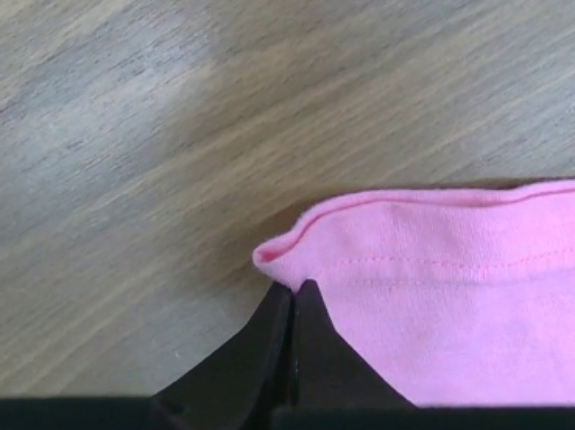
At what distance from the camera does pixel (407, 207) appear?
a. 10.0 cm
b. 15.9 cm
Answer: b
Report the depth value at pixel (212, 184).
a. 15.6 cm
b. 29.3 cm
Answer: a
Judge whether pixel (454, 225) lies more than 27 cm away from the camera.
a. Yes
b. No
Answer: b
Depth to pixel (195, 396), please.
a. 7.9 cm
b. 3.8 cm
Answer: a
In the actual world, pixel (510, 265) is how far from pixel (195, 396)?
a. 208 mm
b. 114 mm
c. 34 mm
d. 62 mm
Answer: b
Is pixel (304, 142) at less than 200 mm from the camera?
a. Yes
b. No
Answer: a
